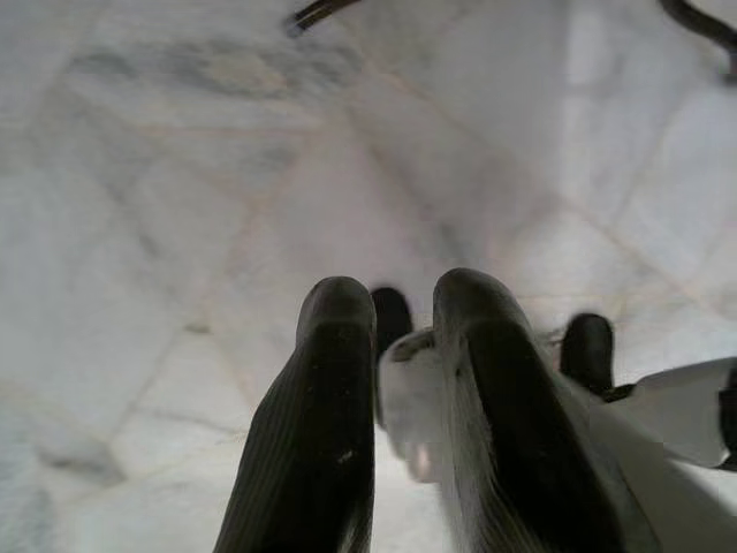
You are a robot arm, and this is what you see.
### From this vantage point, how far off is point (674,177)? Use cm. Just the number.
66.9

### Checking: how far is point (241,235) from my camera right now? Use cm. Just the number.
63.2

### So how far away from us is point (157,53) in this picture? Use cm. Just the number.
62.2

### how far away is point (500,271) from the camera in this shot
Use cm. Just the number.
65.6

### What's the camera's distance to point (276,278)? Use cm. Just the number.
63.6

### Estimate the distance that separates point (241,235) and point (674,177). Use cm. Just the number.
62.0

